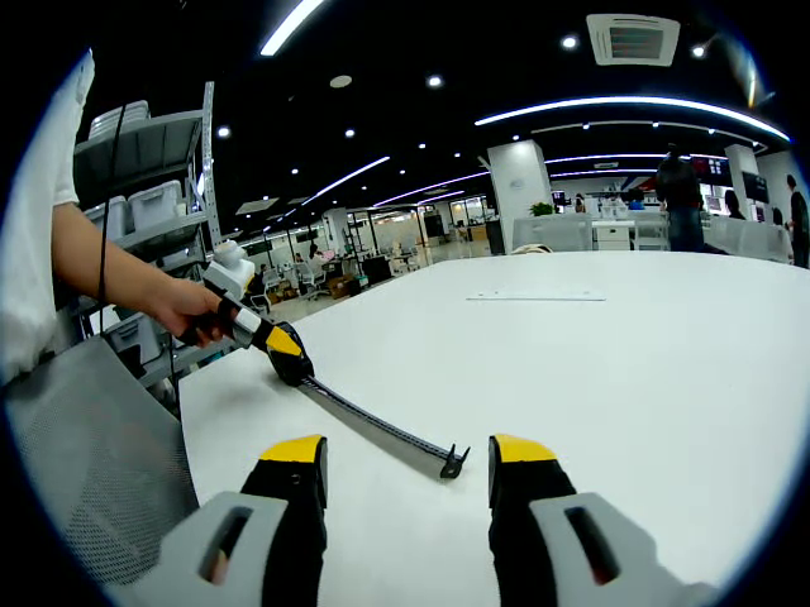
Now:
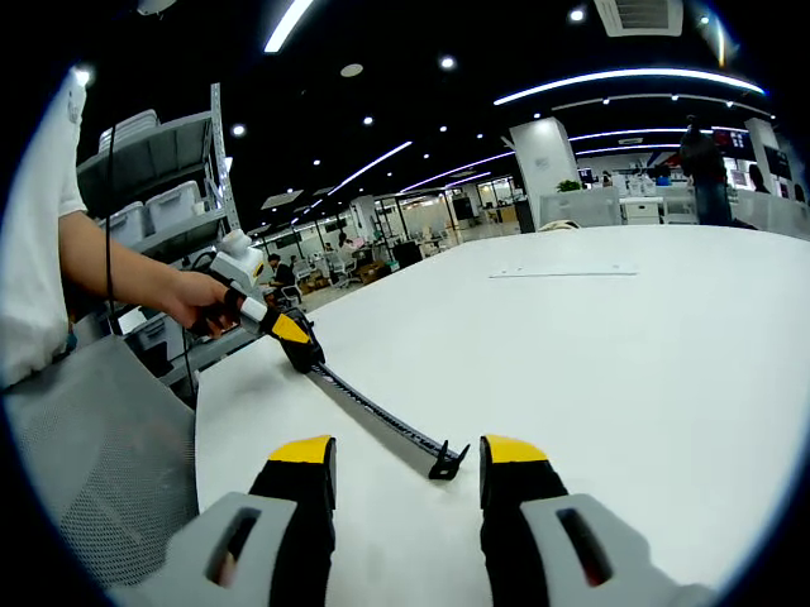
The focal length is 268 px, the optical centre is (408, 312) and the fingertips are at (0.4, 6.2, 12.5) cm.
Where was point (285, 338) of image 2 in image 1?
[279, 350]
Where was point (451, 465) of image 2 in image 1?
[455, 466]
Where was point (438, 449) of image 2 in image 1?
[444, 453]
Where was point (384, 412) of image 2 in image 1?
[384, 422]
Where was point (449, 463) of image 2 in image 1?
[455, 464]
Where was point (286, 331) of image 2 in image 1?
[280, 344]
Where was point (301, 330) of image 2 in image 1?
[295, 344]
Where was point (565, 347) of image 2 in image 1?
[544, 365]
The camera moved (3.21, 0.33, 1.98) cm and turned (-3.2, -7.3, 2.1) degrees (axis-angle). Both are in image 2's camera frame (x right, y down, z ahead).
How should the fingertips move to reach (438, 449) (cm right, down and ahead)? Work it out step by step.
In image 1: (444, 453)
Lens distortion: significant, but it mostly cancels in the depth
Corrected for the turn = (444, 453) rotated by (3.2, 7.3, -2.1) degrees = (483, 436)
Shift in x = 483 - 438 = 45 px
Pixels from centre = 483 - 408 = 75 px
Depth = (focal length * move right - pixels from centre * move ahead) / shift = (268 * 3.21 - 75 * 1.98) / 45 = (860.28 - 148.5) / 45 = 711.78 / 45 = 15.8 cm
Right of the camera ~ 2.0 cm
Down from the camera ~ 9.0 cm
From the fingertips = (right, down, depth) - fingertips = (2.0, 9.0, 15.8) - (0.4, 6.2, 12.5) = (1.6, 2.8, 3.3) cm
Is that point where the fingertips would close? no
